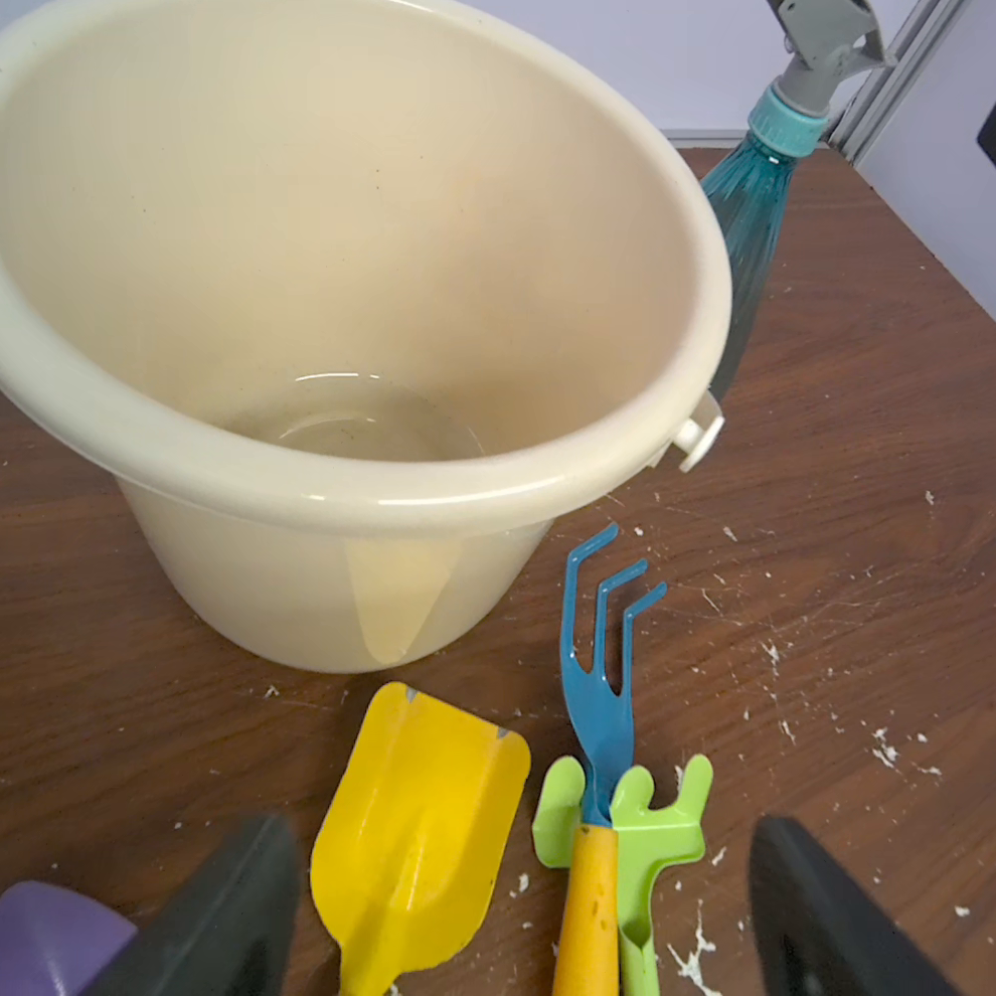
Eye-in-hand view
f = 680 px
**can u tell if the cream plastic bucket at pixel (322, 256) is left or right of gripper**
Left

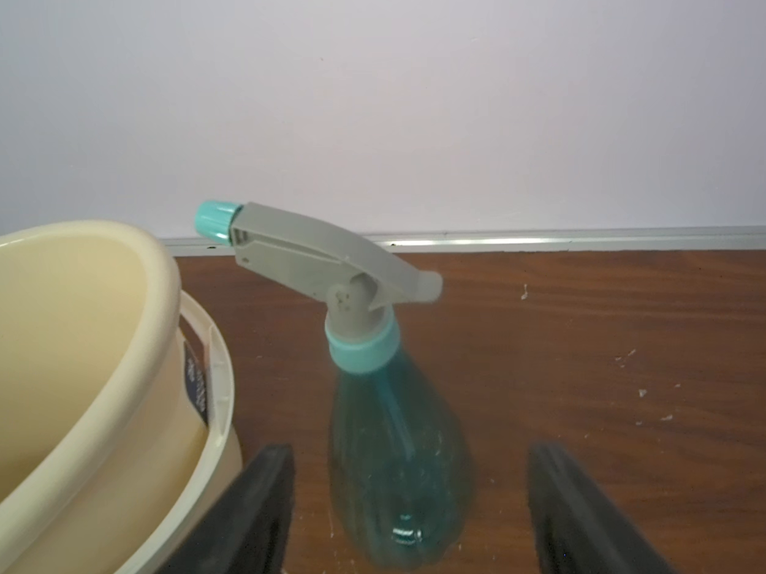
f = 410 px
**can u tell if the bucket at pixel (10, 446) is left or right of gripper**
Left

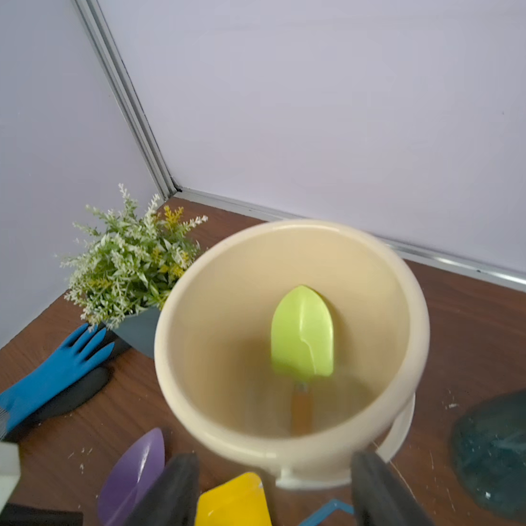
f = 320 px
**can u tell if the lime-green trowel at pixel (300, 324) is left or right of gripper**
Right

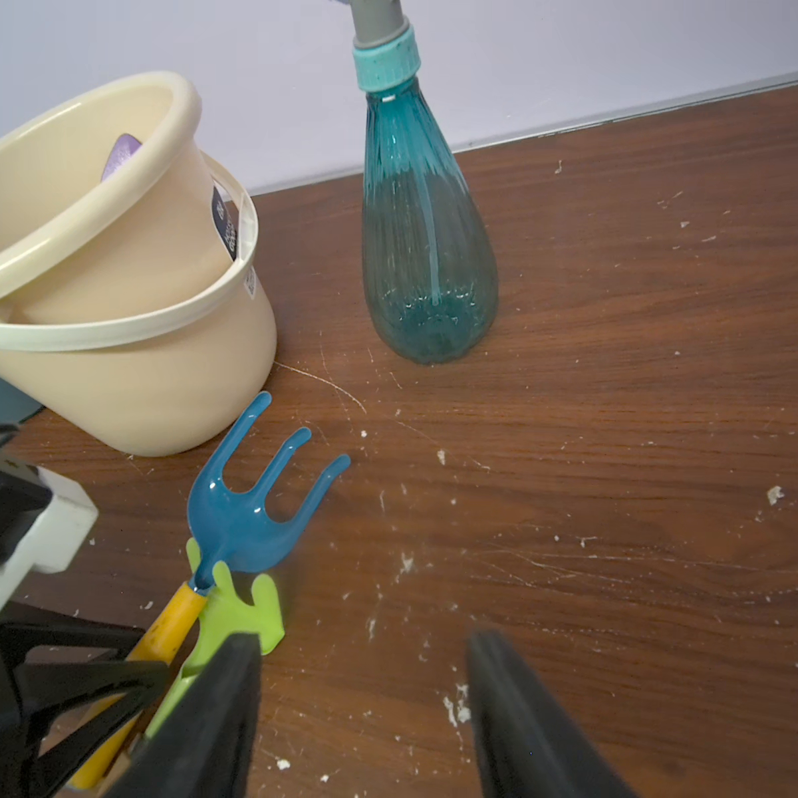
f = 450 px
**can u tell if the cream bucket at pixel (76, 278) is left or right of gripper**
Left

